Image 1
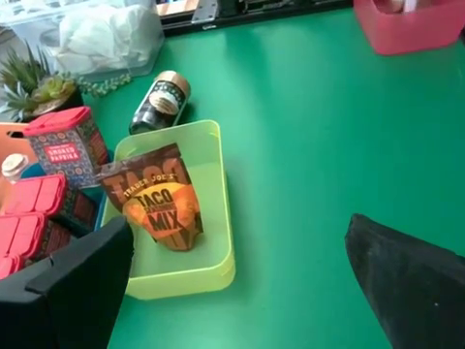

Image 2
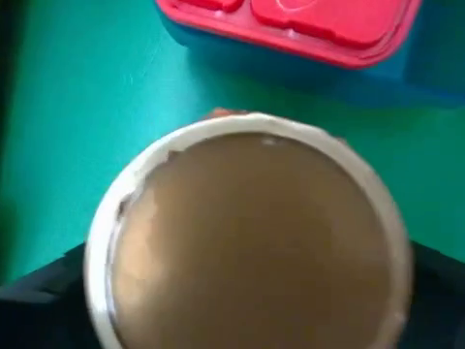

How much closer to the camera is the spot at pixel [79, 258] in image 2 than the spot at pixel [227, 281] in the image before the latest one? 22.7 cm
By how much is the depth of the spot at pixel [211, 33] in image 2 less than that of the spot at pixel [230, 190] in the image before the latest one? 30.1 cm
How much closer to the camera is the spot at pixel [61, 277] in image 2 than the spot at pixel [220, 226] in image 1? 29.4 cm
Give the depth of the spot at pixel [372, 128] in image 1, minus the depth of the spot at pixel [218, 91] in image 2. 24.8 cm
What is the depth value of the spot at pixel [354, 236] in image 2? Around 5.8 cm
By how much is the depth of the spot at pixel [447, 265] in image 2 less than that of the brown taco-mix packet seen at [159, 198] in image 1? 22.1 cm
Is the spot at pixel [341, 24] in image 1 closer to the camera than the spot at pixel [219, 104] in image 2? Nope
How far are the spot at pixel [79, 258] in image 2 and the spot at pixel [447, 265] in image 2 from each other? Around 8.3 cm
